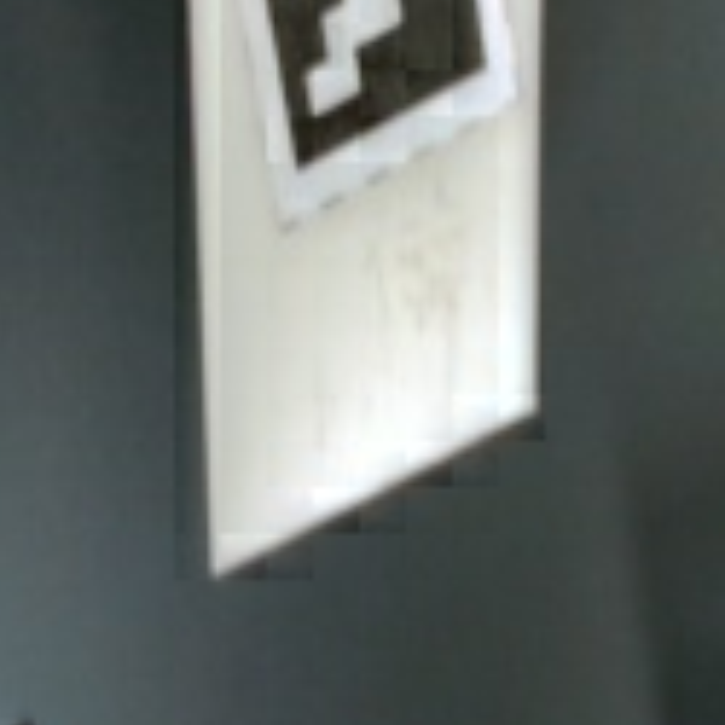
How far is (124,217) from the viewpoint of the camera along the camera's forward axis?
0.12m

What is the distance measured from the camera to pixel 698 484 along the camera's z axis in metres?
0.14

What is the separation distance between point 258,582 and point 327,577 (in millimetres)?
10

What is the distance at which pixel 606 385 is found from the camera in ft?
0.43

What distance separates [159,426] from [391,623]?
0.04 metres

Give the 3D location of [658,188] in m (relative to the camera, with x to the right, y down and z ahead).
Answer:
(0.041, -0.014, 0.128)

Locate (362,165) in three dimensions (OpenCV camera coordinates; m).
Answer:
(0.000, -0.011, 0.091)

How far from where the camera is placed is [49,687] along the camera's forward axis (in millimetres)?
133

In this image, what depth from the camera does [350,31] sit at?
8.9cm

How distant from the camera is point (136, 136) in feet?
0.40

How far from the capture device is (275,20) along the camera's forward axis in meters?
0.09

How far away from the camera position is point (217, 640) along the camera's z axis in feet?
0.44

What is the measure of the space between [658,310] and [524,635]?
3.3 centimetres

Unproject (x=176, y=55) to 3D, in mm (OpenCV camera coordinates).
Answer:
(-25, -23, 122)

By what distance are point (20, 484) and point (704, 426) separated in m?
0.10

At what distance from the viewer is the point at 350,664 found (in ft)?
0.45

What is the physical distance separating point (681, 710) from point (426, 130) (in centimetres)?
7.7

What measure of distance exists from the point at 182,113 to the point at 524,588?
2.46 inches
